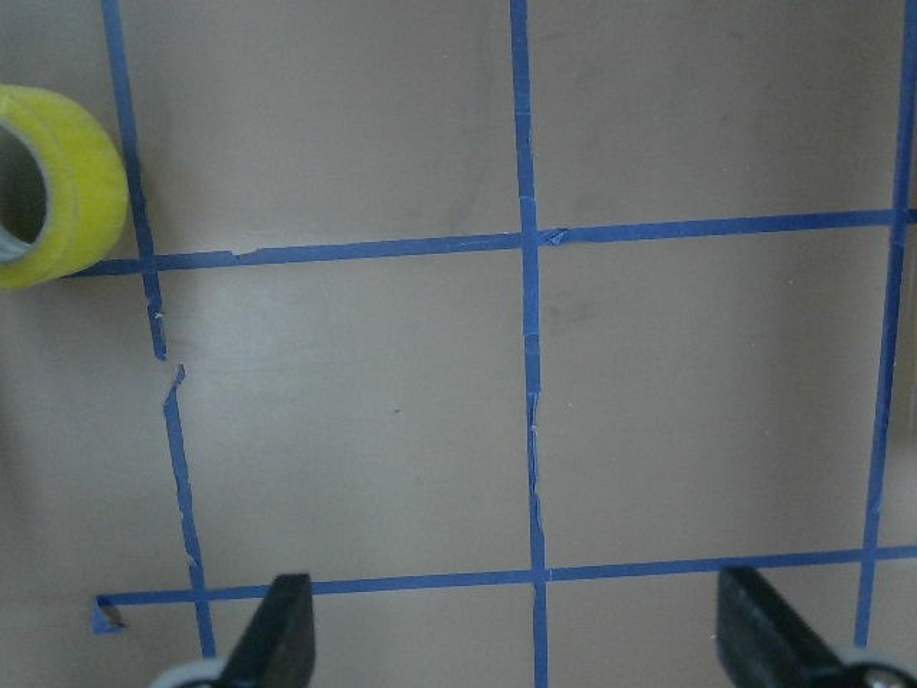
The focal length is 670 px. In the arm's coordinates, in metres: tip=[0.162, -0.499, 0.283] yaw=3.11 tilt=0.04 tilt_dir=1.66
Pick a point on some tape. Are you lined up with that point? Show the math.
Tape: pixel (62, 172)
Where the gripper would land: (478, 365)
Offset right in the image ≈ -0.213 m
Offset up in the image ≈ 0.122 m
Image right, in the arm's axes = (cos(yaw), sin(yaw)) = (cos(3.11), sin(3.11)) = (-1.000, 0.032)
Image up, in the arm's axes = (-sin(yaw), cos(yaw)) = (-0.032, -1.000)
Move = offset right × image right + offset up × image up = -0.213 × (-1.000, 0.032) + 0.122 × (-0.032, -1.000) = (0.209, -0.129) m
New position = tip + move = (0.162, -0.499) + (0.209, -0.129) = (0.371, -0.628) m
Length of the move = √(0.209² + (-0.129)²) = 0.246 m
Lined up (within 0.02 m)? 0.246 ≥ 0.02, so no
